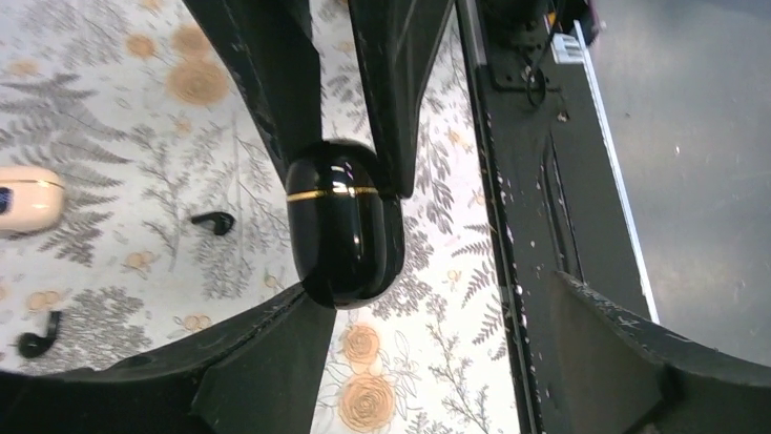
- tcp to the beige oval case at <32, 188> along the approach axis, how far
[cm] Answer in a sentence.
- The approach depth from the fingertips to the beige oval case at <32, 188> is about 12.7 cm.
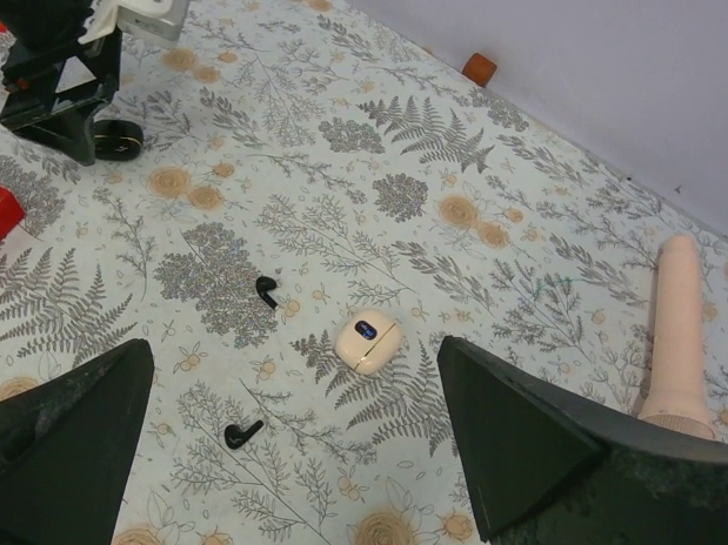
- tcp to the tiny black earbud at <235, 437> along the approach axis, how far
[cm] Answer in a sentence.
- The approach depth from the fingertips to the tiny black earbud at <235, 437> is about 7.4 cm.
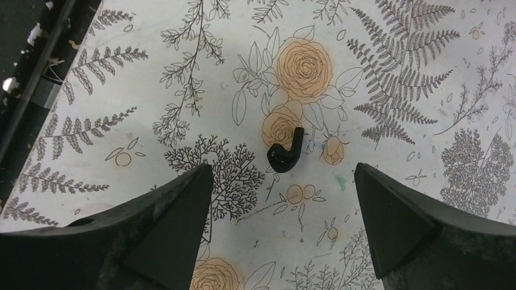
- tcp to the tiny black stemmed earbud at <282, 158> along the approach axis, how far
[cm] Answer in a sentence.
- The approach depth from the fingertips to the tiny black stemmed earbud at <282, 158> is about 1.6 cm.
